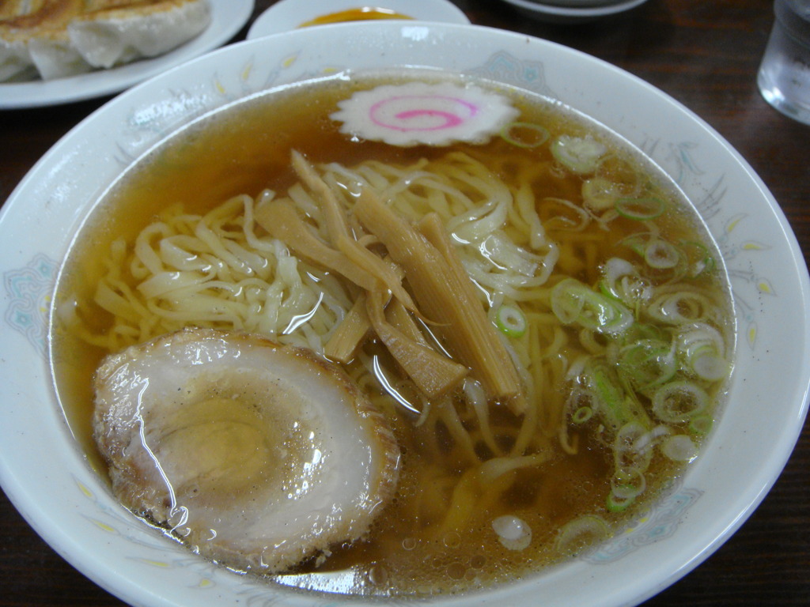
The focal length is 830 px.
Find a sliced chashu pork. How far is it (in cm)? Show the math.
Position in the image: (242, 446)
Edges: (96, 395), (388, 497)
Size in the image = sqrt((388 - 96)^2 + (497 - 395)^2) = 309 px
Actual size ≈ 8.0 cm
Distance = focal length * actual size / size in the image = 830 * 8.0 / 309 = 21.5 cm
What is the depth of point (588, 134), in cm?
28.3
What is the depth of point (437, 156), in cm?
28.7
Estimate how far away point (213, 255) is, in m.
0.26
